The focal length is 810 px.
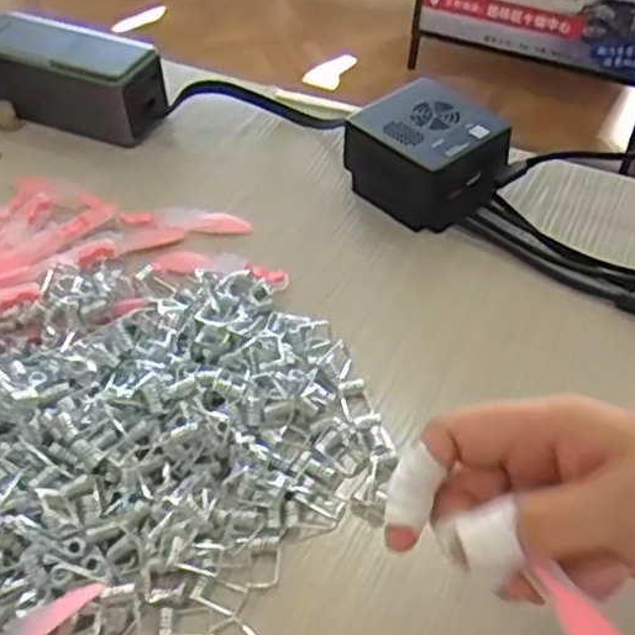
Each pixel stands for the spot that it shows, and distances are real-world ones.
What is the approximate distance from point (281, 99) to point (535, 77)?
144.6 cm

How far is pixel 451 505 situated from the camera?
282mm

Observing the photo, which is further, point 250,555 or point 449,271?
point 449,271

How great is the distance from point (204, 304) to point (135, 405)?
0.254 ft

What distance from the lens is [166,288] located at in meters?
0.463

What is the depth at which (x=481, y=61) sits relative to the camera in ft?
6.287

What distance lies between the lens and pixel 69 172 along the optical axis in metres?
0.557

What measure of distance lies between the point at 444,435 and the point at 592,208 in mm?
293

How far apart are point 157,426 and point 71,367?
5.1 centimetres

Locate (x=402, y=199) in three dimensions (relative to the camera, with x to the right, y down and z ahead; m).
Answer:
(0.052, -0.071, 0.495)

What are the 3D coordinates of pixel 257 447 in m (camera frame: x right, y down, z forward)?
(-0.028, 0.061, 0.375)

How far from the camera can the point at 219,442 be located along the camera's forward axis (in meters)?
0.374

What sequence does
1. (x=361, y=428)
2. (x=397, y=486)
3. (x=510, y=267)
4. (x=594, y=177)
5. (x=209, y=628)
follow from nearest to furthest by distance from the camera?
1. (x=397, y=486)
2. (x=209, y=628)
3. (x=361, y=428)
4. (x=510, y=267)
5. (x=594, y=177)

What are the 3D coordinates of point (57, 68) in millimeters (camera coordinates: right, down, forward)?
(-168, -160, 549)

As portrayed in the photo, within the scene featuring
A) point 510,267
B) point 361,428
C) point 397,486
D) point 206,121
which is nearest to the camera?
point 397,486

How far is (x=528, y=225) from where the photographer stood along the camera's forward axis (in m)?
0.484

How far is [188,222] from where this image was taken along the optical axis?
1.647 ft

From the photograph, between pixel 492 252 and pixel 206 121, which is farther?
pixel 206 121

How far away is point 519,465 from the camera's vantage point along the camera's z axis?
270mm

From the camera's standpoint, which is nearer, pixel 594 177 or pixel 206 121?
pixel 594 177

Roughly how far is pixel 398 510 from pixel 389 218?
274 millimetres

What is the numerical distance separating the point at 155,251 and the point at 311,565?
22.7 cm

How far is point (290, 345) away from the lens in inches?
16.66
